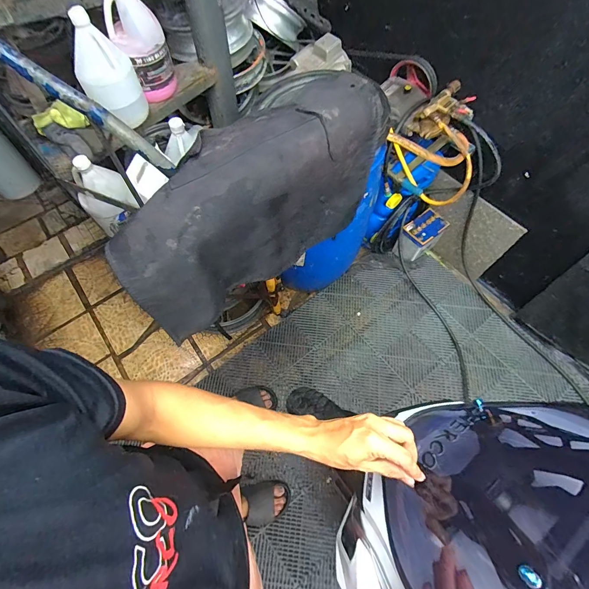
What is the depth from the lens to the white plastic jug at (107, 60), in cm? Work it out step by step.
Edges: (67, 15), (148, 104)
Real size across the view ≈ 33.6 cm
Apparent size = √((148 − 67)² + (104 − 15)²) = 120 px
Focal length ≈ 330 px
Distance from the camera = focal length × real size / apparent size = 330 × 33.6 / 120 = 92.4 cm
